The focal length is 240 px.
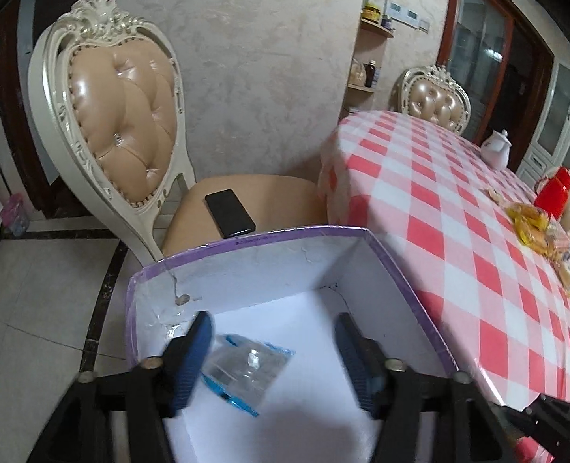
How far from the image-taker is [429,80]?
1.100 metres

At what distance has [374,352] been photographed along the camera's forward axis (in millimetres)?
80

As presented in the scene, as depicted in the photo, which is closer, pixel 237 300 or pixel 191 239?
pixel 237 300

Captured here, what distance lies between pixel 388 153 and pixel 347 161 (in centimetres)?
12.9

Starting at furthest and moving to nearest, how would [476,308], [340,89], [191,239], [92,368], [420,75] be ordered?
1. [420,75]
2. [340,89]
3. [92,368]
4. [191,239]
5. [476,308]

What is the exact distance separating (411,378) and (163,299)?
0.218m

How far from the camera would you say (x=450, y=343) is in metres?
0.168

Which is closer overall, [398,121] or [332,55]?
[398,121]

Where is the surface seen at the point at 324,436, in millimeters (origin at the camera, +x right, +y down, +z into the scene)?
(46, 214, 187)

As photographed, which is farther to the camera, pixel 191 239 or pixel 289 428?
pixel 191 239

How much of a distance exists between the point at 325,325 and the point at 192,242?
35.9 centimetres

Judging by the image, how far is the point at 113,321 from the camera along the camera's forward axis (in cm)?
79.9

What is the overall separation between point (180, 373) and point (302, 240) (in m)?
0.189

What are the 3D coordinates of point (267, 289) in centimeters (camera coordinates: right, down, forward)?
(-2.0, 6.7, 27.8)

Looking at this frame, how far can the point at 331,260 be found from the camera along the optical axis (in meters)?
0.281

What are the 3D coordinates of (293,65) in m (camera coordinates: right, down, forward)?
(0.046, -0.691, 0.838)

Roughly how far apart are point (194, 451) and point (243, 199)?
0.563 m

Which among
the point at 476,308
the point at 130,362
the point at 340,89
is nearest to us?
the point at 130,362

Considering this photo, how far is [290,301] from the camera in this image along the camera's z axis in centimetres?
30.2

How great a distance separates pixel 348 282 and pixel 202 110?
97.6 centimetres

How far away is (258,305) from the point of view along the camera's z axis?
291 millimetres

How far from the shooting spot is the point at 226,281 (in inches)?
9.50

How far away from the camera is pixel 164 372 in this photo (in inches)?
2.49
